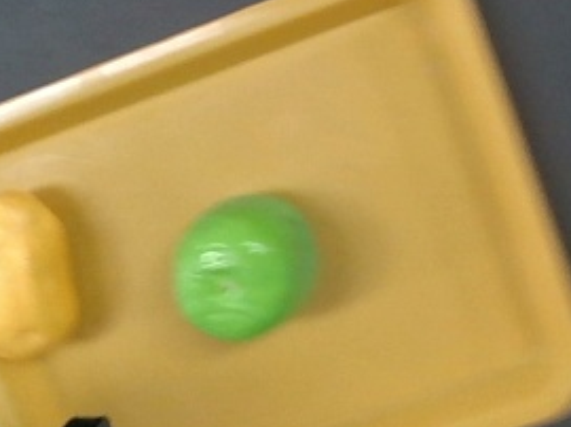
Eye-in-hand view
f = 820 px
tray (x, y) ... (430, 136)
